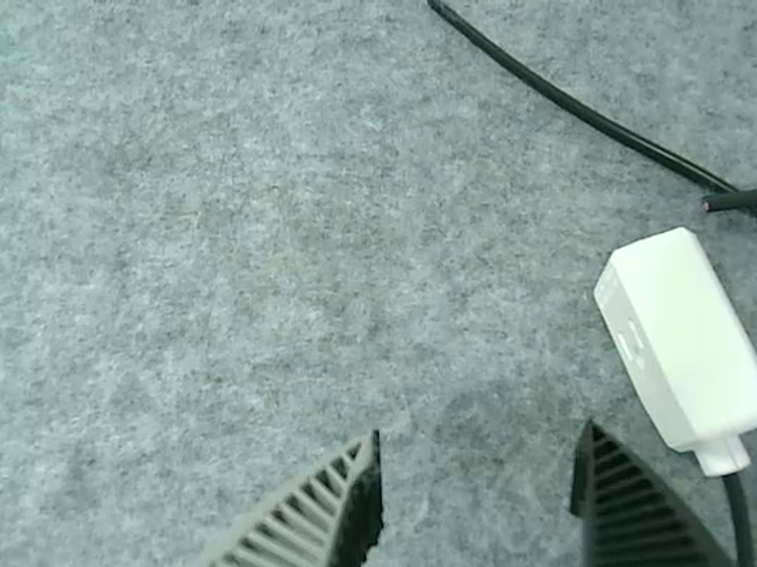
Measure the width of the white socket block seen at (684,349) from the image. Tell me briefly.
Somewhere near 3.1 cm.

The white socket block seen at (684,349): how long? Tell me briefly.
Around 5.8 cm, longest side.

